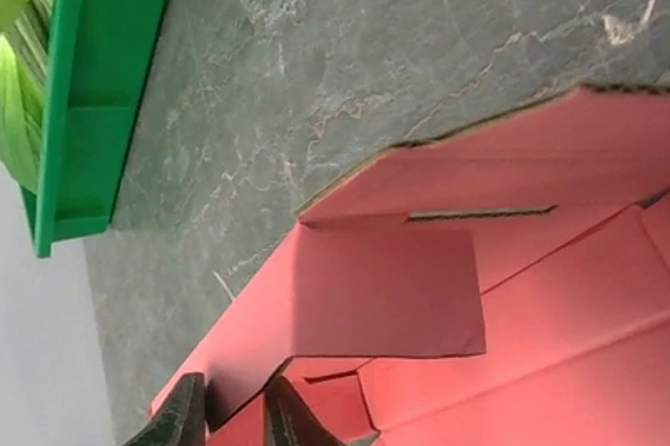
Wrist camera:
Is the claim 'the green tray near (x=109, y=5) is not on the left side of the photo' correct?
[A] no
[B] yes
[A] no
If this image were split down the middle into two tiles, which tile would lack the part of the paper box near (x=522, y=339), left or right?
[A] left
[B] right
[A] left
